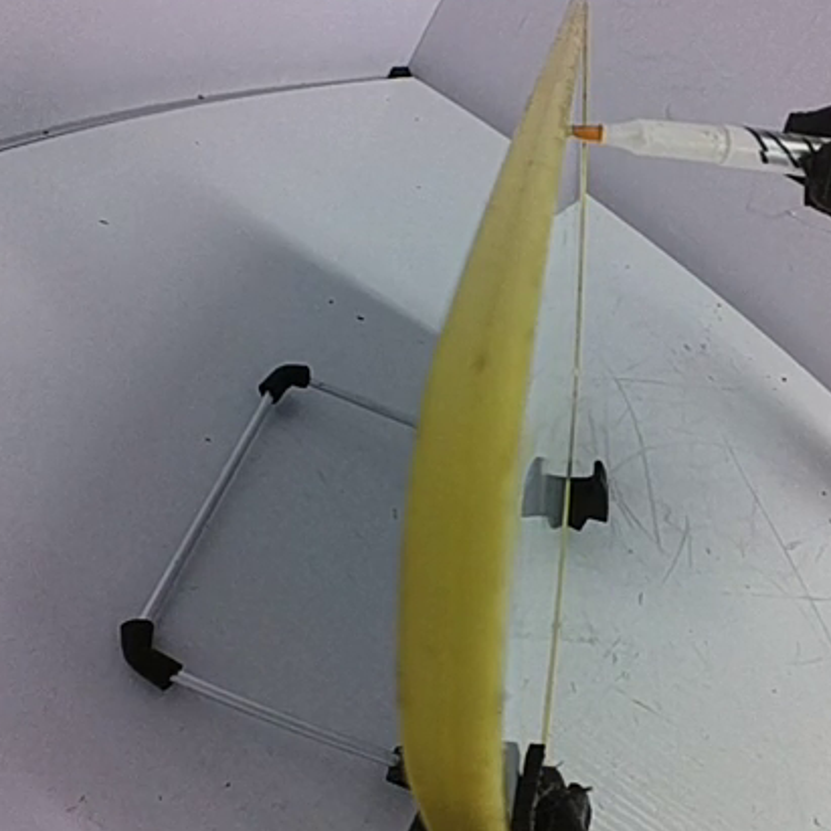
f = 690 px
left or right to line up w/ the marker at (x=730, y=146)? Tell me briefly.
=> Right, judging by the image.
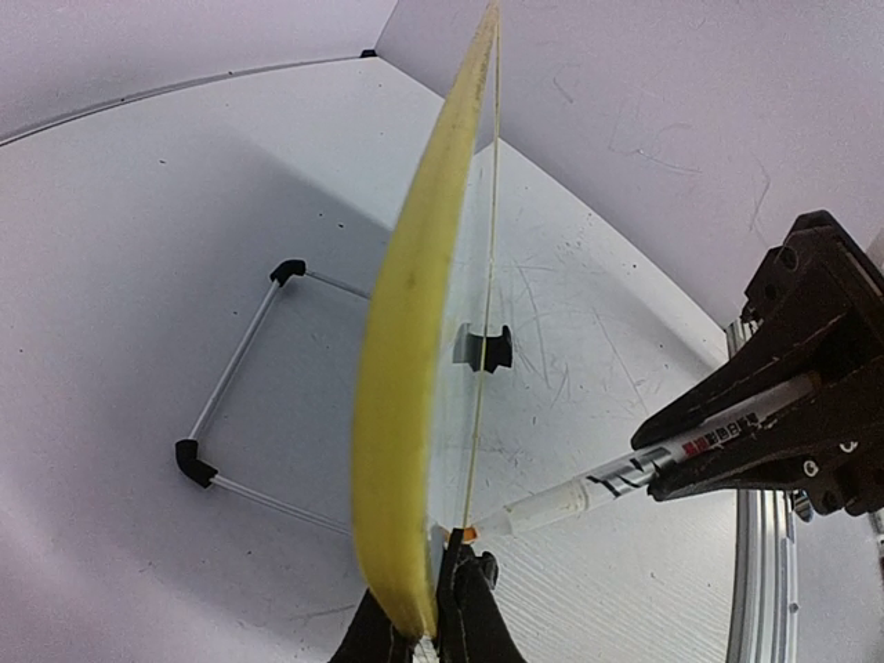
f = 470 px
left or right to line up w/ the marker? Tell me briefly.
=> Right, judging by the image.
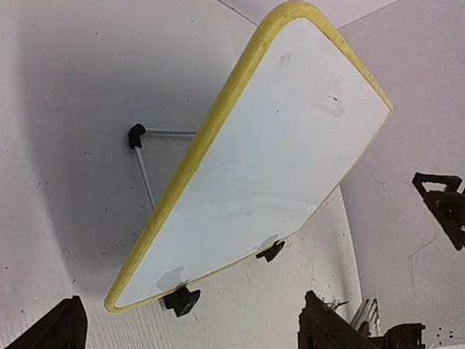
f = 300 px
left or right to line up w/ the board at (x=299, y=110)? Tell me briefly.
=> Right, judging by the image.
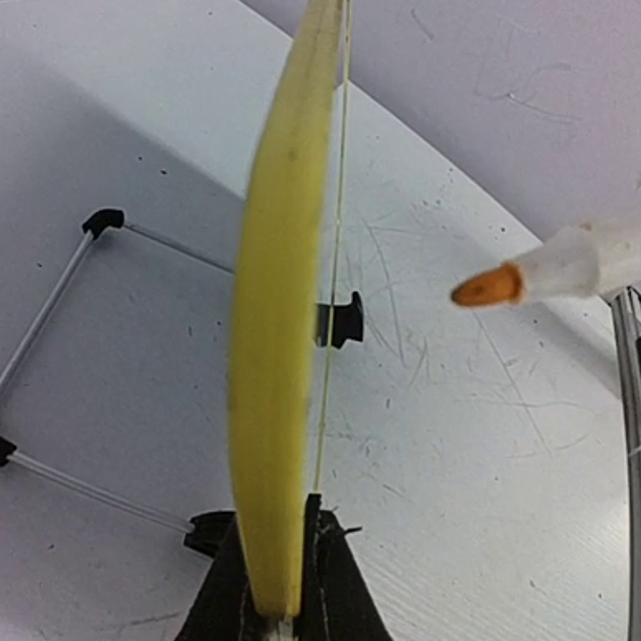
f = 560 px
left or right to line up w/ the marker at (x=590, y=259)? Tell me briefly.
=> Right, judging by the image.
